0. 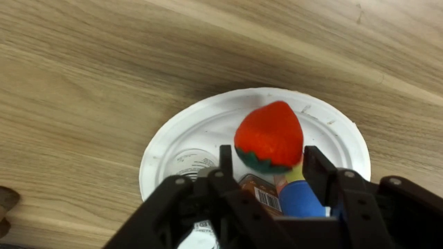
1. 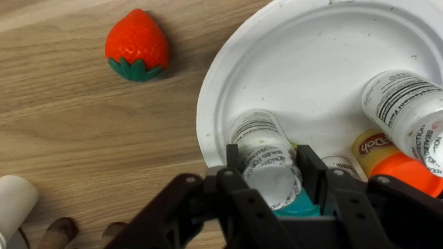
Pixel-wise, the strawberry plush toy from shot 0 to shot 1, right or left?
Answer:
left
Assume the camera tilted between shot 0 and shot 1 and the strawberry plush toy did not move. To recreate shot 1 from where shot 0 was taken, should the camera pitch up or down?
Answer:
down
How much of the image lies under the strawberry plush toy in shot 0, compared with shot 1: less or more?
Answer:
less
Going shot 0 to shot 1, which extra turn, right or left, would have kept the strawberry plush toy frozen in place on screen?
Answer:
left
